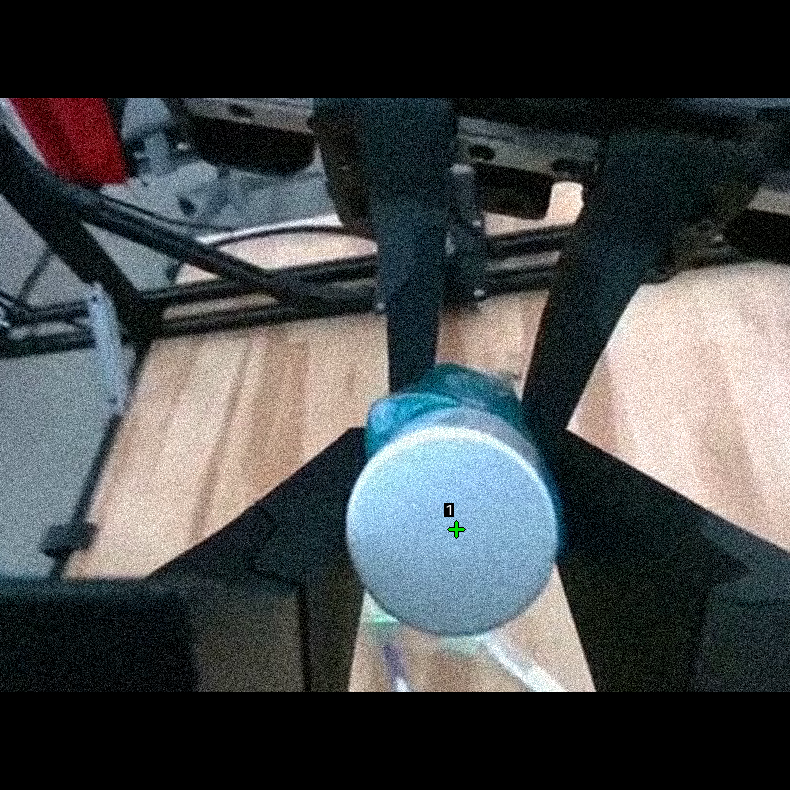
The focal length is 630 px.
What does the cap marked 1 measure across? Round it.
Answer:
2 centimetres
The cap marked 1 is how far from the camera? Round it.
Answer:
7 centimetres
